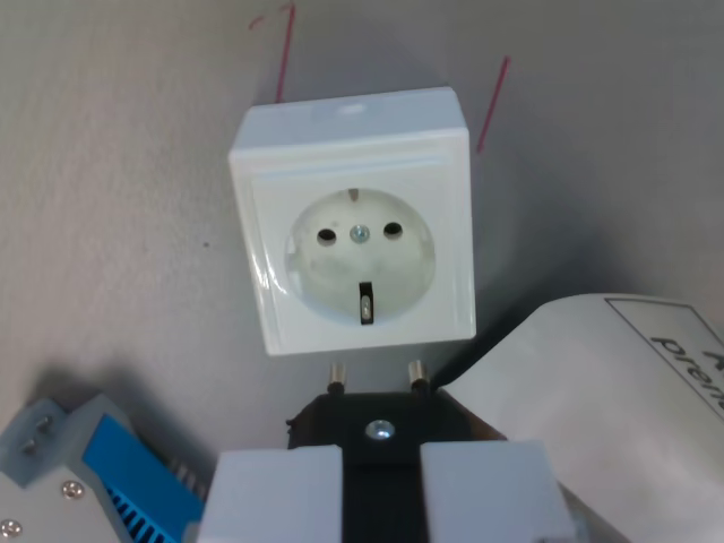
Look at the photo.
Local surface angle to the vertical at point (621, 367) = 59°
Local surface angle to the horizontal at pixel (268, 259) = 8°
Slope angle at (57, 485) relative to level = 3°
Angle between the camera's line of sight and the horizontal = 64°
